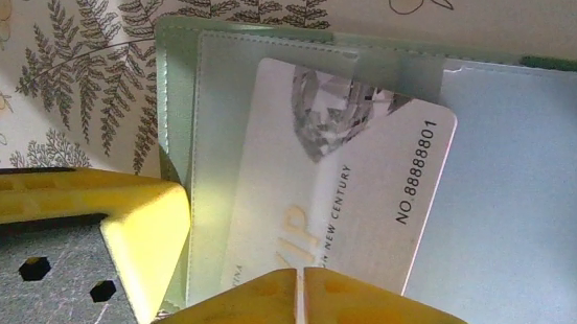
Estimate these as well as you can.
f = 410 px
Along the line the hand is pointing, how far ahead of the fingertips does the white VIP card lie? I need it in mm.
20mm
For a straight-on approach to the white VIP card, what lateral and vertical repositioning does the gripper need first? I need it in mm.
right by 11mm, up by 24mm
